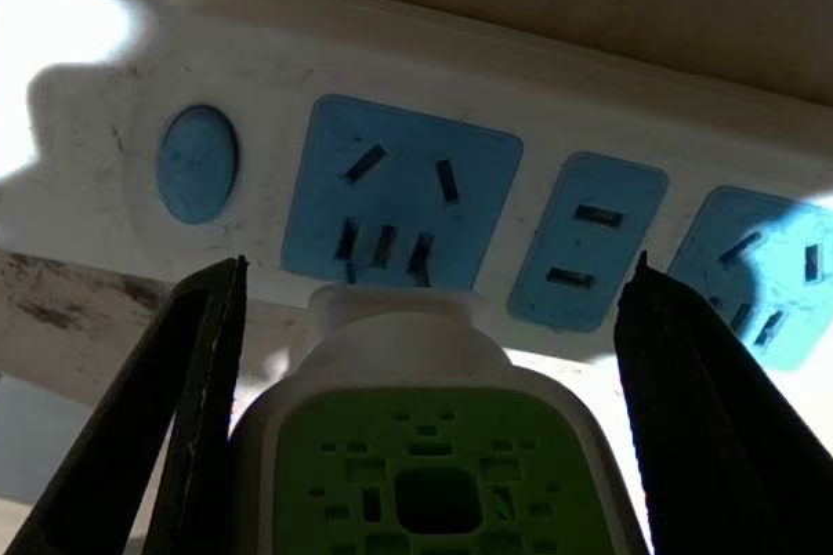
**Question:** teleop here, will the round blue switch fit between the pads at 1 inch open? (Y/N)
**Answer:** Y

